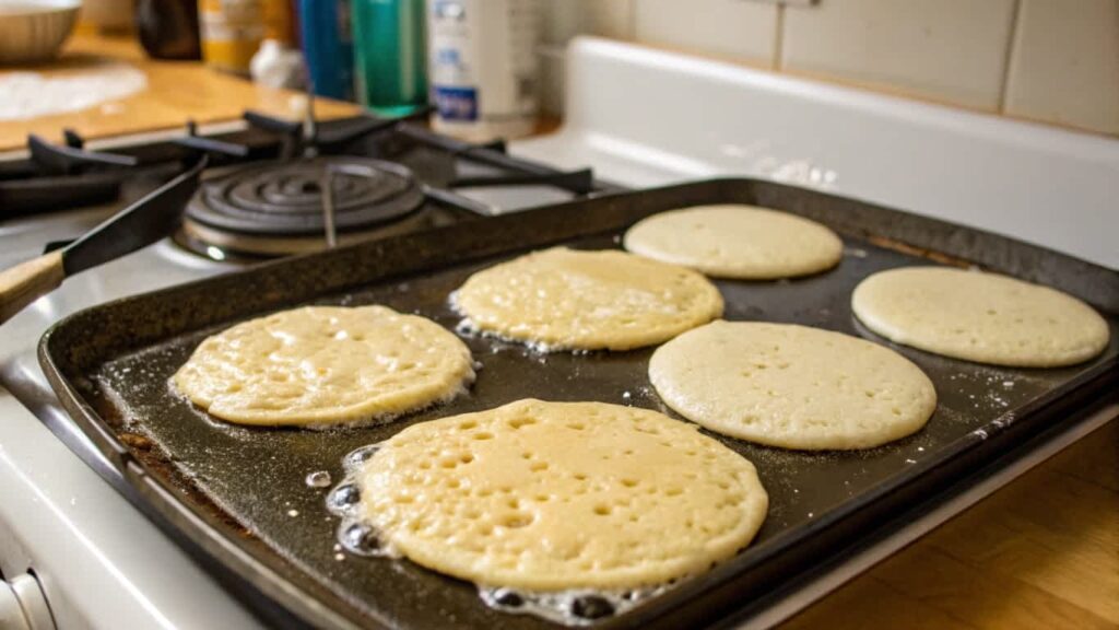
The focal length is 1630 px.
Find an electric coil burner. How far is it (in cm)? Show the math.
Pixel: (297, 206)
Opposite edges: (184, 221), (421, 189)
Span in the image = √((421 − 184)² + (221 − 189)²) = 239 px
True span ≈ 15.0 cm
Distance = focal length × true span ÷ span in the image = 1630 × 15.0 ÷ 239 = 102.3 cm
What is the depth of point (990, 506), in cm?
73.9
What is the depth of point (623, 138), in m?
1.255
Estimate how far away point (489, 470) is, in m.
0.719
